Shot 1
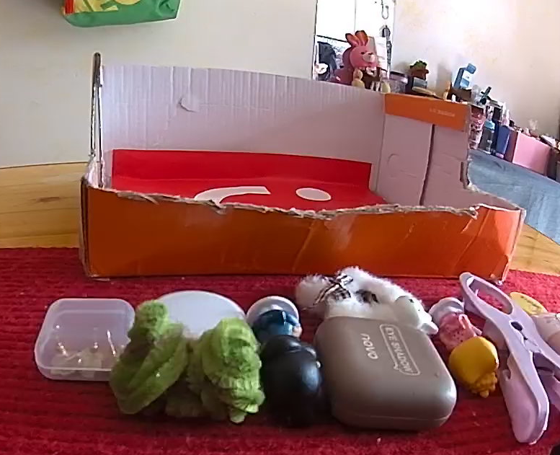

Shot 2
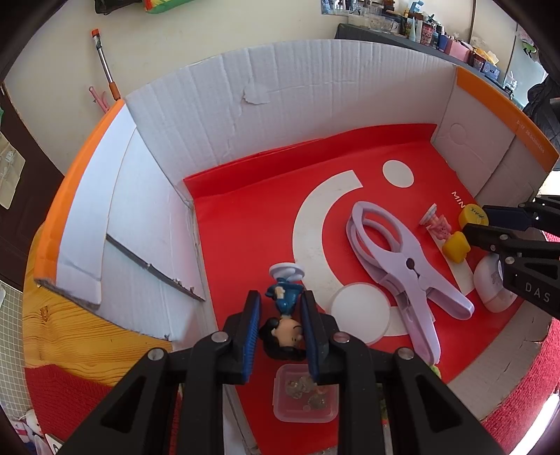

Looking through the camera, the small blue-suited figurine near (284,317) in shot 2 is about 0.104 m away.
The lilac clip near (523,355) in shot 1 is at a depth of 0.165 m.
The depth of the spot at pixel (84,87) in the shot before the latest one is 1.229 m.
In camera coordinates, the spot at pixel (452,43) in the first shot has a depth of 1.544 m.
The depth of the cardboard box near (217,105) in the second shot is 0.110 m.
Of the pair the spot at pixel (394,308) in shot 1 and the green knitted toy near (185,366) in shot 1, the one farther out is the spot at pixel (394,308) in shot 1.
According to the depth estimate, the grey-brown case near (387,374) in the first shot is 0.134 m from the camera.
